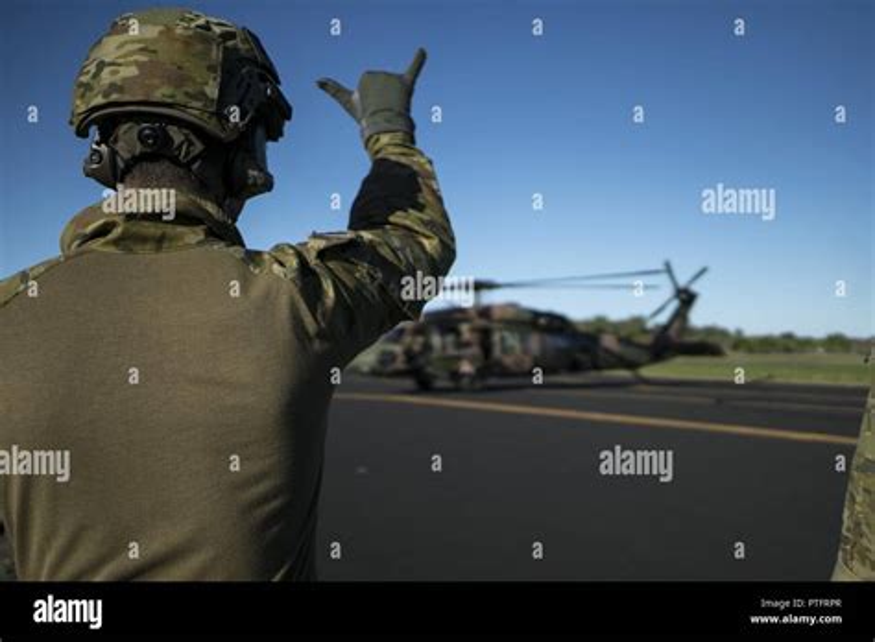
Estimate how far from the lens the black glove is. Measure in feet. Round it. Approximately 6ft
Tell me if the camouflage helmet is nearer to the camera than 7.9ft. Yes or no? Yes
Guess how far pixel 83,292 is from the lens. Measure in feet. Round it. Approximately 5ft
